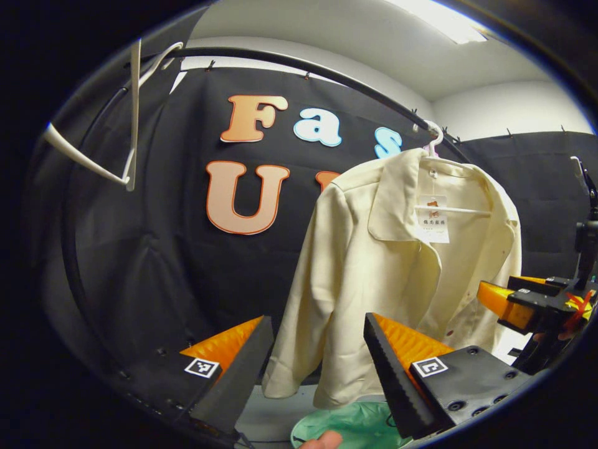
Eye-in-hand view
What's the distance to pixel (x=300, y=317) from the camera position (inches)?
11.3
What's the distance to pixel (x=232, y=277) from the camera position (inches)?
31.0
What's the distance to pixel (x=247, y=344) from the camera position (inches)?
3.7
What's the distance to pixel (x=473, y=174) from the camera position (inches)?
9.8
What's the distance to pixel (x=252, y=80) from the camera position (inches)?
27.8
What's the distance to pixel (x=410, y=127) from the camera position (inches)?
38.7
